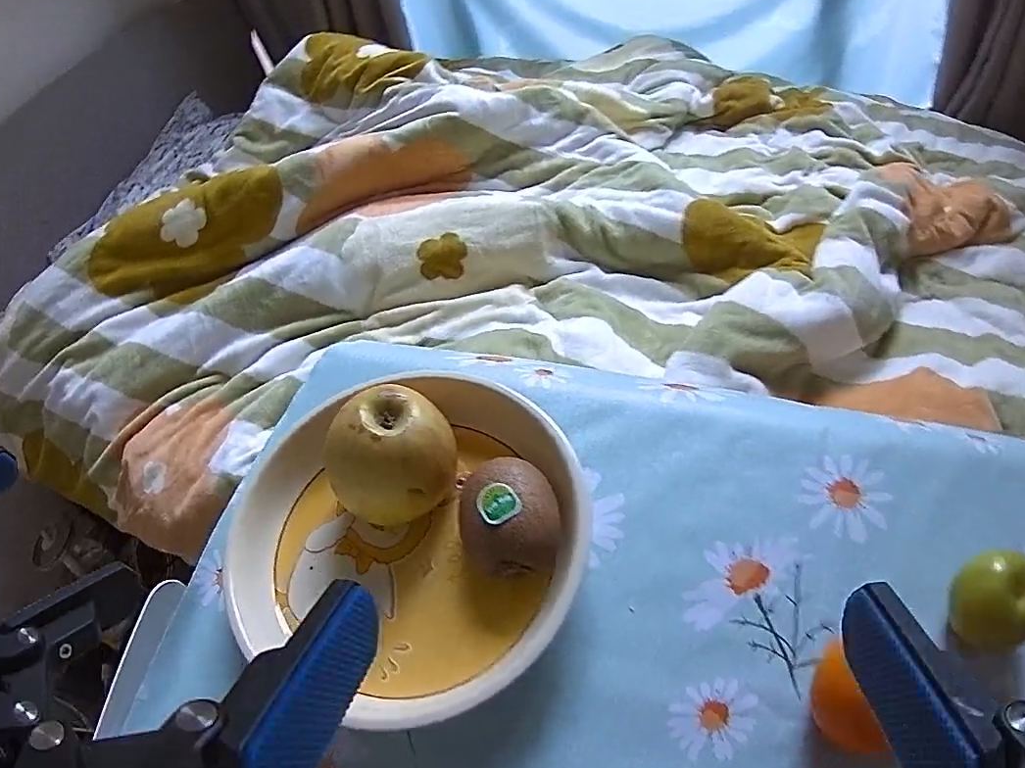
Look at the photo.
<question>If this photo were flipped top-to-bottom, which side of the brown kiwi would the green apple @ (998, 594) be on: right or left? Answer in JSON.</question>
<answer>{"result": "right"}</answer>
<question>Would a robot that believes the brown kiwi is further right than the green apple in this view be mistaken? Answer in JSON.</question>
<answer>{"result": "yes"}</answer>
